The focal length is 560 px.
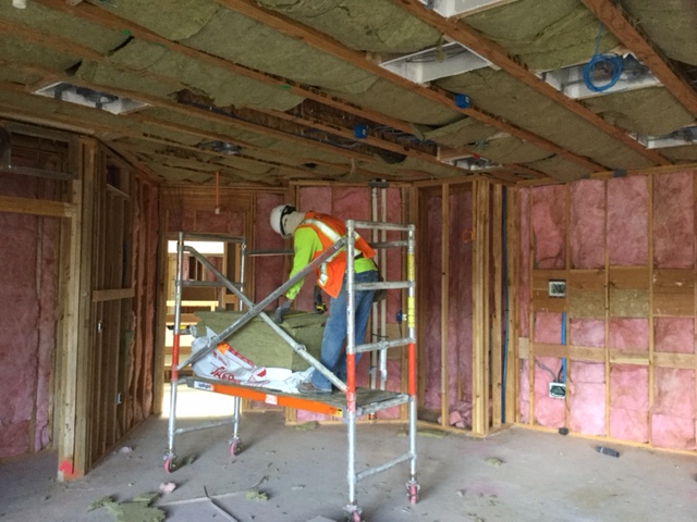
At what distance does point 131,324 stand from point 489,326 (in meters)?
3.53

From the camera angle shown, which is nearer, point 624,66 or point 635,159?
point 624,66

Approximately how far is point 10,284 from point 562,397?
16.8 ft

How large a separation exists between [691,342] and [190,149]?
4659mm

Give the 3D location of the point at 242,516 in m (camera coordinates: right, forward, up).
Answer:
(-0.67, 3.55, -1.61)

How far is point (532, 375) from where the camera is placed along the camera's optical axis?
19.1 feet

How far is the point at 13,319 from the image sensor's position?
4516mm

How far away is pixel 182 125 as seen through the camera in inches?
153

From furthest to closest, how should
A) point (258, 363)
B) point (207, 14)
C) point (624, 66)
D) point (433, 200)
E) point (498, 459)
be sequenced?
point (433, 200)
point (498, 459)
point (258, 363)
point (624, 66)
point (207, 14)

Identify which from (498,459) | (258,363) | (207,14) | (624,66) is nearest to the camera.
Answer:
(207,14)

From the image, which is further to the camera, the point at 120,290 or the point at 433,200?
the point at 433,200

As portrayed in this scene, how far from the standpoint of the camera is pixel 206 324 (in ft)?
14.1

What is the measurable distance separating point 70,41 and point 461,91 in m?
1.95

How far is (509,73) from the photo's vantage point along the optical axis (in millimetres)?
2818

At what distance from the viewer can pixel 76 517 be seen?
3465mm

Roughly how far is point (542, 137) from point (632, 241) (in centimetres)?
185

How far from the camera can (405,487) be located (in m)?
4.03

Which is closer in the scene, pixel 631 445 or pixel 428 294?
pixel 631 445

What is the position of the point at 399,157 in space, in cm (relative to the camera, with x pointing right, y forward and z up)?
(43, 482, 89)

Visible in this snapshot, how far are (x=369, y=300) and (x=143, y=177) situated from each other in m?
3.03

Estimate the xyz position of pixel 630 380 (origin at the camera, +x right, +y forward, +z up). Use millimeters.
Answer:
(2642, 5285, -1119)

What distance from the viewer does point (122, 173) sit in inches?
199

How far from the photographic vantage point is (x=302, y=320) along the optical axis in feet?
12.9
